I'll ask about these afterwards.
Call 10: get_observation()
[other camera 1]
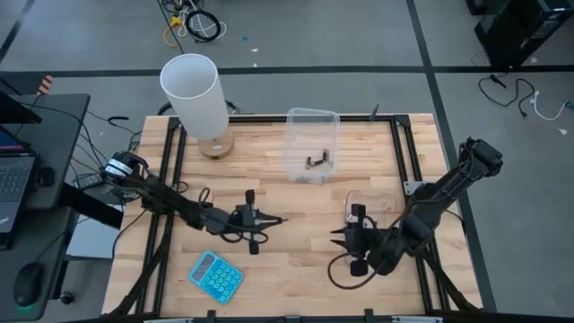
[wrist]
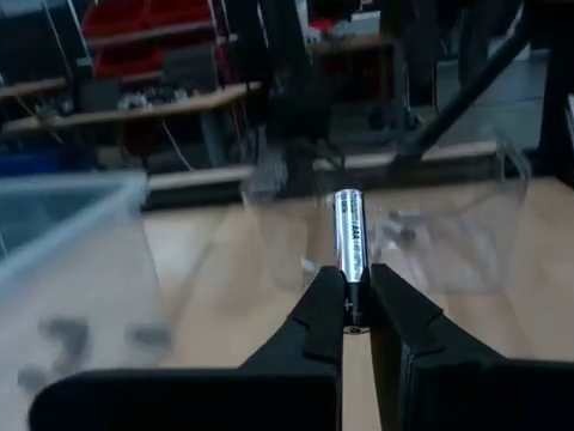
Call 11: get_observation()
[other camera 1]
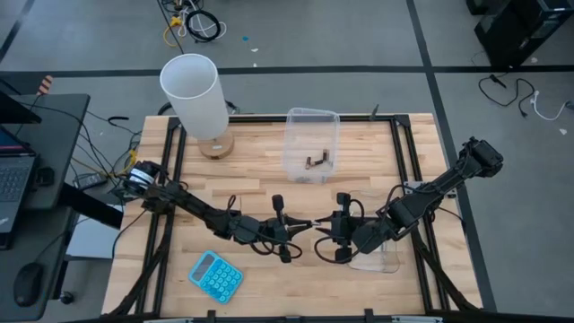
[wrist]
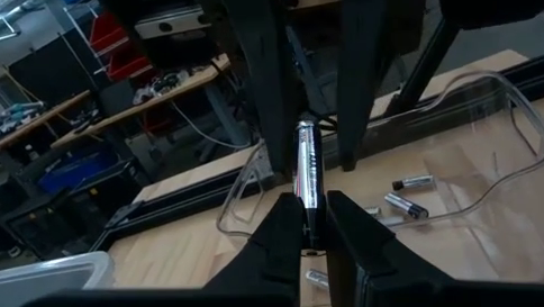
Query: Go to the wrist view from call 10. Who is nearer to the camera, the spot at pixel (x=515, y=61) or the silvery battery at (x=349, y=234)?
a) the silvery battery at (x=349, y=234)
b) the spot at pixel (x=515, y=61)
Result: a) the silvery battery at (x=349, y=234)
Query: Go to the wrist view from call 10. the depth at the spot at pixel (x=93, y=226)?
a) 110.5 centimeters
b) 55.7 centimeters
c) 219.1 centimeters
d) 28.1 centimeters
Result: d) 28.1 centimeters
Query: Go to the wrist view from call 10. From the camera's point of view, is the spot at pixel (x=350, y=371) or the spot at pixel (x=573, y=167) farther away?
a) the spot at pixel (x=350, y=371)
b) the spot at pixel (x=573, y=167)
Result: b) the spot at pixel (x=573, y=167)
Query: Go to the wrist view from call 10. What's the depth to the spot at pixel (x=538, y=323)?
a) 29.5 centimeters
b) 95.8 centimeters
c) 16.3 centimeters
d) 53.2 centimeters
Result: a) 29.5 centimeters
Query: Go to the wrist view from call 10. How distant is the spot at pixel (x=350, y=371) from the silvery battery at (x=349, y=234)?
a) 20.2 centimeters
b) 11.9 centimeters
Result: a) 20.2 centimeters
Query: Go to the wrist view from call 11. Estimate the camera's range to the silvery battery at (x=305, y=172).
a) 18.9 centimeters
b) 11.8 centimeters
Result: b) 11.8 centimeters
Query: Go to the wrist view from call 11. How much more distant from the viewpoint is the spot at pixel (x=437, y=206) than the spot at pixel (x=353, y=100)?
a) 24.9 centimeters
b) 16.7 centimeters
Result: a) 24.9 centimeters
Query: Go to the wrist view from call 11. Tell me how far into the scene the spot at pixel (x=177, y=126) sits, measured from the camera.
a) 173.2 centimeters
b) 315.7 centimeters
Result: b) 315.7 centimeters
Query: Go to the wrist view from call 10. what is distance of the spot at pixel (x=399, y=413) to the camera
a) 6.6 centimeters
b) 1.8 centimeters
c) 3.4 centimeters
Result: a) 6.6 centimeters
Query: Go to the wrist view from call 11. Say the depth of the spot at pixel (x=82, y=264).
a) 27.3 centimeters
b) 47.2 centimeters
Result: a) 27.3 centimeters
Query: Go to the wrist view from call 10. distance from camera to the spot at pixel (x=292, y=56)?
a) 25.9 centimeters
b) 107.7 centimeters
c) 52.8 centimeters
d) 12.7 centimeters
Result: c) 52.8 centimeters
